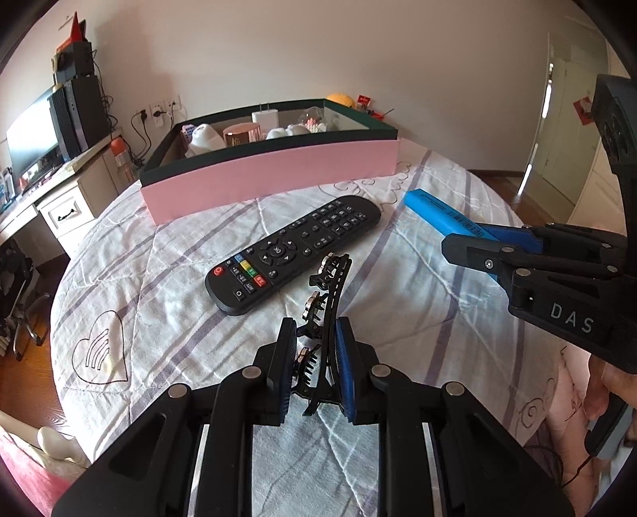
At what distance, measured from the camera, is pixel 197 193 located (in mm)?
215

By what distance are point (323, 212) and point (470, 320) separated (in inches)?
5.43

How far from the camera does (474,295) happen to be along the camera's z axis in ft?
0.48

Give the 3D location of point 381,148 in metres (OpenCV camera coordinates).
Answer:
(0.077, -0.127, 0.247)

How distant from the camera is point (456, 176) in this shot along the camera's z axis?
0.908 ft

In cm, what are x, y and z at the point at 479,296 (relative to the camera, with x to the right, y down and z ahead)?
(12.0, 2.5, 14.5)

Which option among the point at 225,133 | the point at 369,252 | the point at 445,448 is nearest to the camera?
the point at 445,448

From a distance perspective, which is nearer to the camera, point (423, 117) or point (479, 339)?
point (479, 339)

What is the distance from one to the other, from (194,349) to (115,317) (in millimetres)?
79

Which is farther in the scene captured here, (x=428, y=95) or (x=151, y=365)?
(x=428, y=95)

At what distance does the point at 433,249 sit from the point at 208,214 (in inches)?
8.20

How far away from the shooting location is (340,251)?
0.601ft

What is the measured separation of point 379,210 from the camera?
20.1cm

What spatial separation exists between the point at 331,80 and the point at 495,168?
2.00 meters

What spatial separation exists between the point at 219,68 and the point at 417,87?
122.6 centimetres

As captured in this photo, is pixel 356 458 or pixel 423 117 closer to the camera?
pixel 356 458

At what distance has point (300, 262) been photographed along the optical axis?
0.530 ft

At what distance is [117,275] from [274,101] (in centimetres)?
129.0

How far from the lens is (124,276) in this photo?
0.17 meters

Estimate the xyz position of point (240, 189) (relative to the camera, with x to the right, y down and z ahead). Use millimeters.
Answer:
(-72, -72, 229)

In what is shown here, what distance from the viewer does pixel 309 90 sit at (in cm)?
111.6

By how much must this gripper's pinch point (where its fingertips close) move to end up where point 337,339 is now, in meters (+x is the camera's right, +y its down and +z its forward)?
(0.011, -0.002, -0.031)

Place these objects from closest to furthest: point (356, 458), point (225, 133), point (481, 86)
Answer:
point (356, 458) → point (225, 133) → point (481, 86)

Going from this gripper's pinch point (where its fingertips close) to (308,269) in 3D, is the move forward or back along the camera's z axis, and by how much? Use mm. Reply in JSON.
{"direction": "forward", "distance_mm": 40}

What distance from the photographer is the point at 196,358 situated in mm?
122

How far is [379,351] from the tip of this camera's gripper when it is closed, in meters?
0.04

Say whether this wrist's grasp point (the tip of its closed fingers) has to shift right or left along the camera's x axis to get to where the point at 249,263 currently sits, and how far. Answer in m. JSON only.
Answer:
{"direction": "left", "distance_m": 0.043}
